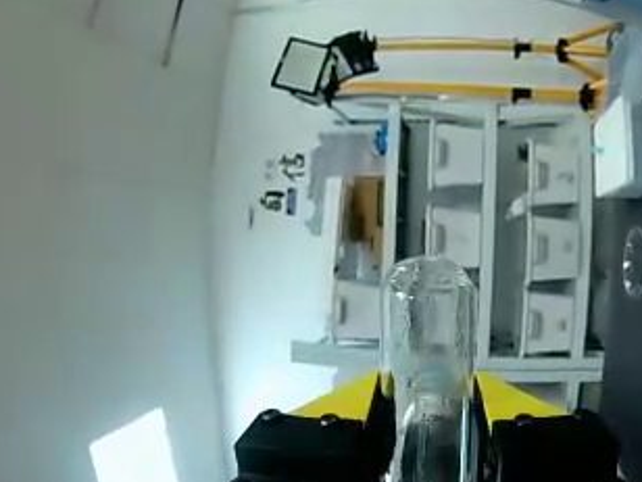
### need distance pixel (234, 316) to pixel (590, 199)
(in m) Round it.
roughly 2.2 metres

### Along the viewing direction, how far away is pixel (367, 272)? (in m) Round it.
2.3 metres, roughly.

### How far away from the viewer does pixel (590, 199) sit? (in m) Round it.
The depth is 1.6 metres.

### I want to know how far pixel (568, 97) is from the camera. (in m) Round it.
1.5 metres from the camera.

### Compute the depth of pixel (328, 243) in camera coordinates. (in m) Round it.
Roughly 2.0 metres.

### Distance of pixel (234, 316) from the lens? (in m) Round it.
Roughly 2.8 metres from the viewpoint.

